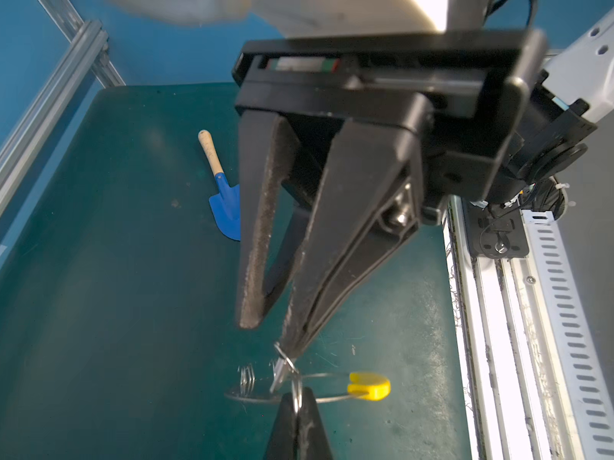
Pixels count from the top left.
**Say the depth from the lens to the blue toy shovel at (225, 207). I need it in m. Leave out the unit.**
0.416

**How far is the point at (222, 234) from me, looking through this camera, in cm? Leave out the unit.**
40.4

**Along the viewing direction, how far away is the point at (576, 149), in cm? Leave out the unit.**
27.7

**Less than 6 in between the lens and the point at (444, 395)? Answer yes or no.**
No.

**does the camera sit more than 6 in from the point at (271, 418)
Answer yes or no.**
Yes.

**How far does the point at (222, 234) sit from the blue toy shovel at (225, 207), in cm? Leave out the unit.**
4.2

